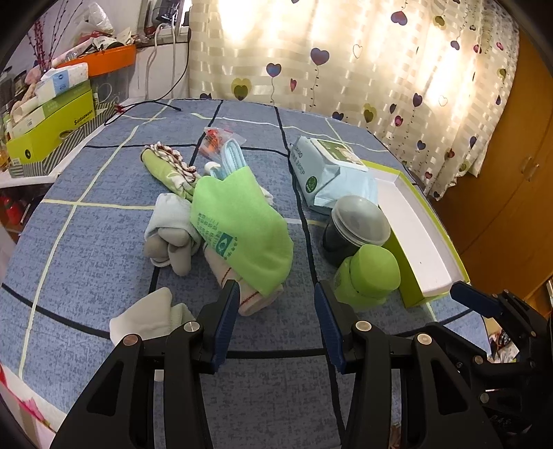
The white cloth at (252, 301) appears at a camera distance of 0.154 m.
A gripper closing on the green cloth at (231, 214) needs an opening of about 0.057 m.
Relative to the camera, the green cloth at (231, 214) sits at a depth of 0.165 m.
